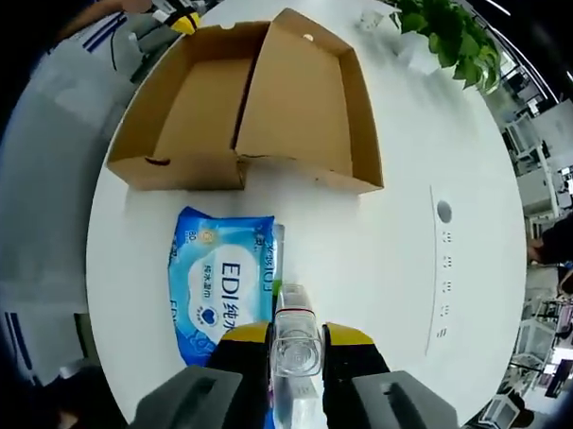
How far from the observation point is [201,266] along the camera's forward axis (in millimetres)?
181

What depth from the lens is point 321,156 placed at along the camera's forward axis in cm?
21.7

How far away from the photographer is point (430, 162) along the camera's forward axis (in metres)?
0.286

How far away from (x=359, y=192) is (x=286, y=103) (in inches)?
5.44

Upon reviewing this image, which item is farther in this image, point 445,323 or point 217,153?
point 445,323

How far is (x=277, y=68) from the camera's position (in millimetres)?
197

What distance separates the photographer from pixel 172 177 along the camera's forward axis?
0.190 metres

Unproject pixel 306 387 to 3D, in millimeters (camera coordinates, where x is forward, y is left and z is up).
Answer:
(152, -19, -183)

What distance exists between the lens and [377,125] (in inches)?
11.32

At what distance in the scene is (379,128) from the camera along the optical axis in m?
0.286

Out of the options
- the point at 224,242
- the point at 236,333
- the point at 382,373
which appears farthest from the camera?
the point at 224,242

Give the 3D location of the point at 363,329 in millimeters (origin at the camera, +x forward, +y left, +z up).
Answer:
(214, -99, -148)

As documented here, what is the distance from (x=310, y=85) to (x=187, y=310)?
0.312m

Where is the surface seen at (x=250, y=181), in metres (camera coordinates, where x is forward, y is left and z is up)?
(0.243, 0.045, 0.041)

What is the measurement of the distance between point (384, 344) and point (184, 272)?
0.272 metres

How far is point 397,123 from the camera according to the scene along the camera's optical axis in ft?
0.972

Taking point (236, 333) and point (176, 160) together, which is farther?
point (176, 160)

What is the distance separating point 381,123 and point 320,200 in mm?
190

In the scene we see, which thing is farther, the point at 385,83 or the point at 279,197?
the point at 385,83

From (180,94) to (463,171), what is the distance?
1.893 feet

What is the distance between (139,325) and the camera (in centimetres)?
18.6

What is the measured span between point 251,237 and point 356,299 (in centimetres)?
15.0

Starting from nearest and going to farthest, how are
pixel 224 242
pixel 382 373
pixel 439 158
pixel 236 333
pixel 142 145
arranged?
1. pixel 382 373
2. pixel 236 333
3. pixel 224 242
4. pixel 142 145
5. pixel 439 158
